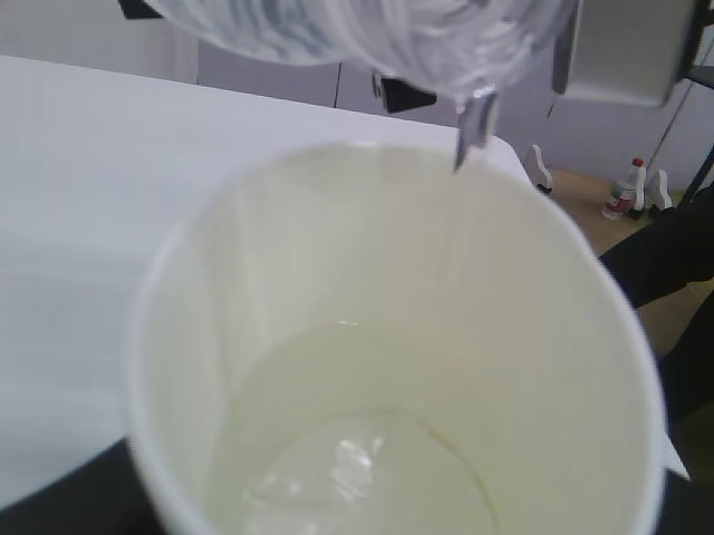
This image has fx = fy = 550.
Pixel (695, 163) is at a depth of 2.0 m.
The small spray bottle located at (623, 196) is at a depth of 2.0 m.
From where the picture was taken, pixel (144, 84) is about 0.5 m away.
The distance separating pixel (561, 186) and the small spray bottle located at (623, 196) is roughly 0.2 m.
